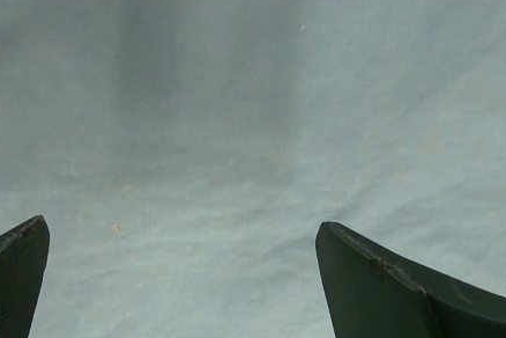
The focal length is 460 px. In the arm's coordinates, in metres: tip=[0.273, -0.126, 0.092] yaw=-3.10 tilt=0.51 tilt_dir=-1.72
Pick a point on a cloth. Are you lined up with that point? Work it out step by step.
Cloth: at (188, 79)
Going straight down, the gripper lands at: (169, 151)
Offset right in the image ≈ 0.009 m
Offset up in the image ≈ 0.036 m
Image right, in the arm's axes = (cos(yaw), sin(yaw)) = (cos(-3.10), sin(-3.10)) = (-0.999, -0.042)
Image up, in the arm's axes = (-sin(yaw), cos(yaw)) = (0.042, -0.999)
Move = offset right * image right + offset up * image up = 0.009 * (-0.999, -0.042) + 0.036 * (0.042, -0.999) = (-0.007, -0.036) m
New position = tip + move = (0.273, -0.126) + (-0.007, -0.036) = (0.266, -0.162) m
Length of the move = sqrt((-0.007)^2 + (-0.036)^2) = 0.037 m
Lined up (within 0.02 m)? 0.037 >= 0.02, so no
